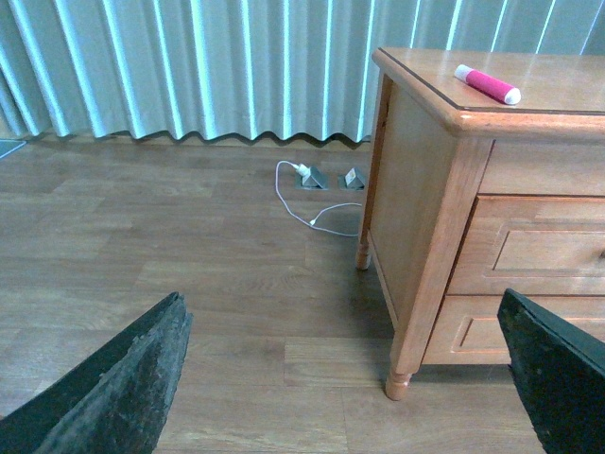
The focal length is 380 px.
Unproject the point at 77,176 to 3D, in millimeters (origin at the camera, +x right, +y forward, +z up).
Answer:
(-832, 1382, 207)

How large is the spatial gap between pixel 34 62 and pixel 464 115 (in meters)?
1.727

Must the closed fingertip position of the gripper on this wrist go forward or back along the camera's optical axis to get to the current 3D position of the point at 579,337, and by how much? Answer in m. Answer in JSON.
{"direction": "back", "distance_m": 0.021}

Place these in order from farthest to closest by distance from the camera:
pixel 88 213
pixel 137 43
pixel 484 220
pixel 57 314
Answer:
1. pixel 137 43
2. pixel 88 213
3. pixel 57 314
4. pixel 484 220

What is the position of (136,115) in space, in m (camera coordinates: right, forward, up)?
(-0.713, 1.614, 0.502)

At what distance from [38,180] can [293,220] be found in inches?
37.72

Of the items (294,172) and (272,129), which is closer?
(294,172)

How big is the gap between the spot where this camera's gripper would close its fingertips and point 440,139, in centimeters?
37.7

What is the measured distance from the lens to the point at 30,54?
4.749 ft

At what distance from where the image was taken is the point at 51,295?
870 millimetres

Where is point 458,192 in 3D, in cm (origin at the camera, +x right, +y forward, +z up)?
(17.3, 41.7, 4.4)

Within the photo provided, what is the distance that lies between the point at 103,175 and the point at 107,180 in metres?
0.046

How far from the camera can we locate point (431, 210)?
1.493 feet

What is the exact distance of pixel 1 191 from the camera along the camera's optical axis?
1271 mm

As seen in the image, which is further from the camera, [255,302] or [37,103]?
[37,103]

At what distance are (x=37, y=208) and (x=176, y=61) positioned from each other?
761 mm

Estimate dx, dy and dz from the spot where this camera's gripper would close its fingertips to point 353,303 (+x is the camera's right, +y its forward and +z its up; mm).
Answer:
(109, 774, -142)

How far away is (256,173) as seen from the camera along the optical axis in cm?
145.2

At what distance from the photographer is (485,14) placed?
1.400 meters

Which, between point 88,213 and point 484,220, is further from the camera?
point 88,213

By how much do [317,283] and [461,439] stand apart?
0.447 meters

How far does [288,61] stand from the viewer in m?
1.503

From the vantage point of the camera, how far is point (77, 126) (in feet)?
5.458

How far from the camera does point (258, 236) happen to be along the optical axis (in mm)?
1091

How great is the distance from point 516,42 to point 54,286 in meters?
1.760

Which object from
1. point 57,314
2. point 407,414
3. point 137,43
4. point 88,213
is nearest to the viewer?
point 407,414

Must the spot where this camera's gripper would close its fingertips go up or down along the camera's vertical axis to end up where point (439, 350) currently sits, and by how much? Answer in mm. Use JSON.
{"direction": "down", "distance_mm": 159}
